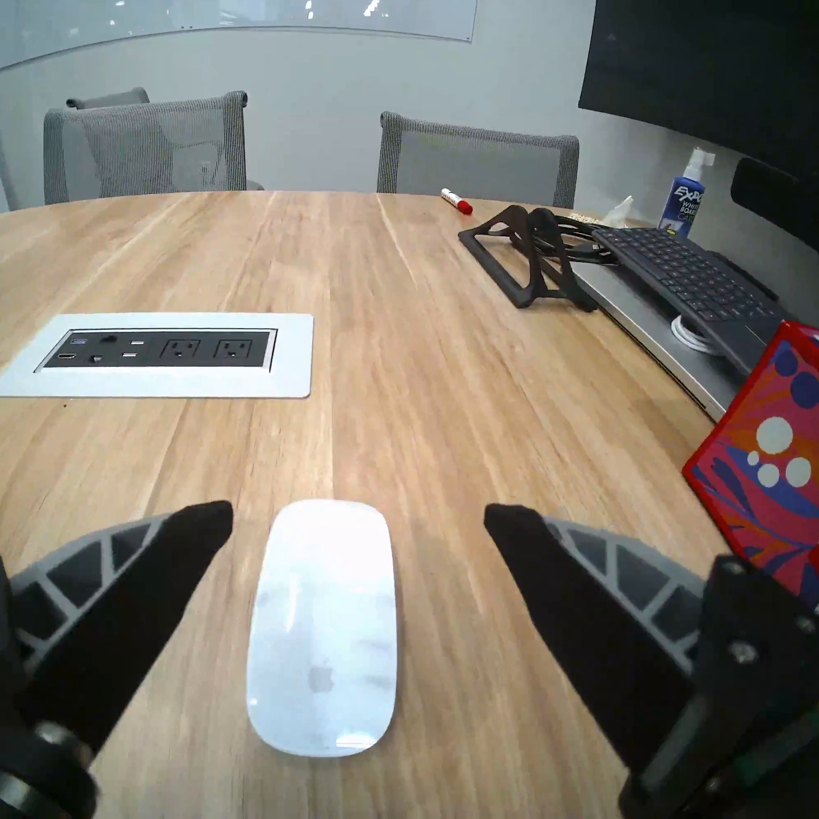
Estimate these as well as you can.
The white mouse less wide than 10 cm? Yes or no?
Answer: yes
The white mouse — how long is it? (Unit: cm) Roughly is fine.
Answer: 11 cm
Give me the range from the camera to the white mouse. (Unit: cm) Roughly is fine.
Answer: 15 cm
